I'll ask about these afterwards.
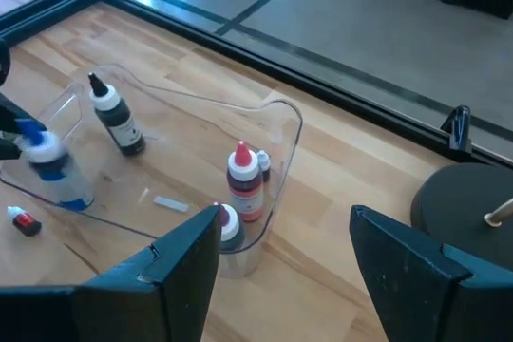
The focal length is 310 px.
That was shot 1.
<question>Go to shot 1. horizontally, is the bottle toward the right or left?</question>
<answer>Left</answer>
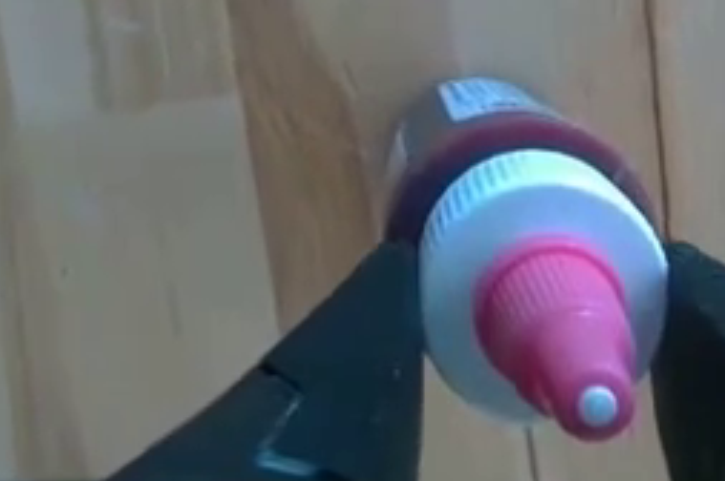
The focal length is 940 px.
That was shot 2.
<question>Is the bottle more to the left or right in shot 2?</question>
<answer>Right</answer>
